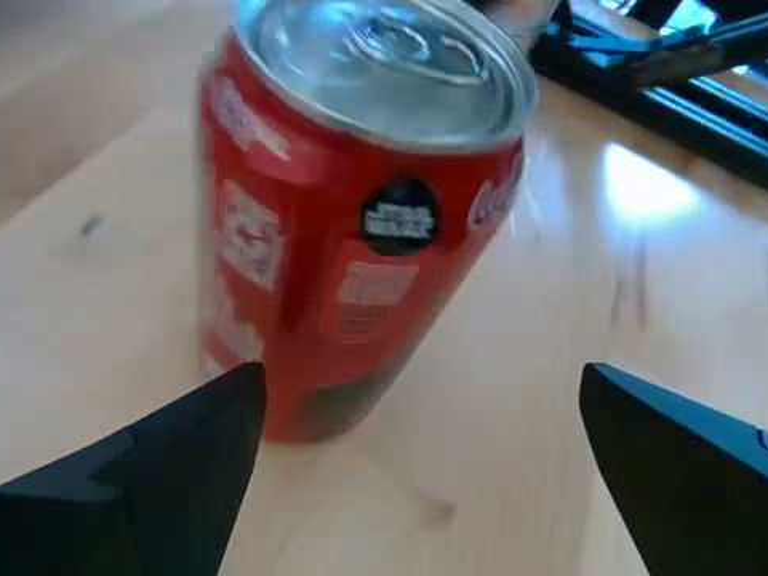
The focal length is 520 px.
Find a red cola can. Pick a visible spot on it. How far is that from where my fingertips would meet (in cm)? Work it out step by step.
Where the fingertips would meet: pixel (420, 384), depth ≈ 11.0 cm
Red cola can: pixel (365, 96), depth ≈ 8.6 cm
Ahead = object depth - fingertip depth = 8.6 - 11.0 = -2.4 cm
Right of the fingertips ≈ -1.1 cm
Down from the fingertips ≈ -5.2 cm
Straight-line distance = √(ahead² + right² + down²) = √((-2.4)² + (-1.1)² + (-5.2)²) = 5.8 cm
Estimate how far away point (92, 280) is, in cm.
18.1
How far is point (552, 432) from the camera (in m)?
0.20
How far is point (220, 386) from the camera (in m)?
0.09
